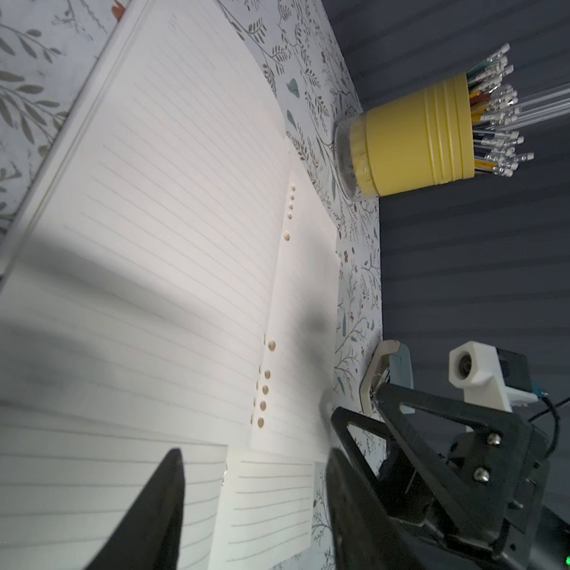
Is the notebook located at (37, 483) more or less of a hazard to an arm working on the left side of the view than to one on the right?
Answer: more
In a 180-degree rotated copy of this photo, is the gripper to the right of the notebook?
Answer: no
